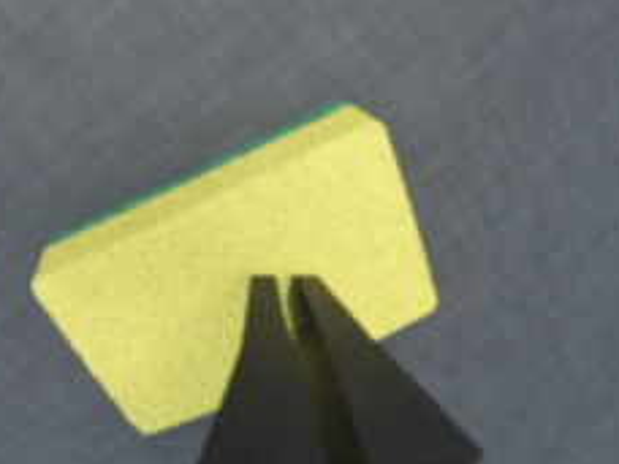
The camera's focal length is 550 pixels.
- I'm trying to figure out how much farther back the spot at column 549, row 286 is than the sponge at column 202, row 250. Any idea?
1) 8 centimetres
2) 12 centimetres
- 1) 8 centimetres
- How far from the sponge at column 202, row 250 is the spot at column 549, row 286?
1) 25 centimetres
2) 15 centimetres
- 2) 15 centimetres
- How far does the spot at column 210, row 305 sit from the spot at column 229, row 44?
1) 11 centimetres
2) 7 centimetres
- 2) 7 centimetres
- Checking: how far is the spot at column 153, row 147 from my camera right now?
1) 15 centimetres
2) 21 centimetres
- 1) 15 centimetres
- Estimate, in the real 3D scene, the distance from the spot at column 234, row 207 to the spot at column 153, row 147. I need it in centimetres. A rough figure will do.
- 3 centimetres
